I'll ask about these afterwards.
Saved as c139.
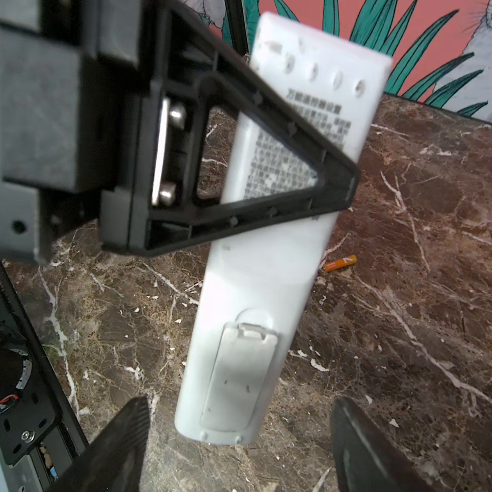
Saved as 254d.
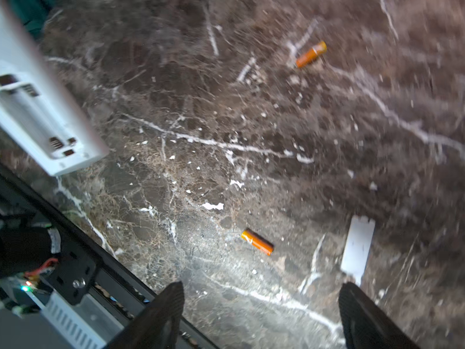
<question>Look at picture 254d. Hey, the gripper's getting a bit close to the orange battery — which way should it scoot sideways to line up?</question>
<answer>right</answer>
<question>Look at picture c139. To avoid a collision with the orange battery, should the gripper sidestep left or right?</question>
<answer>left</answer>
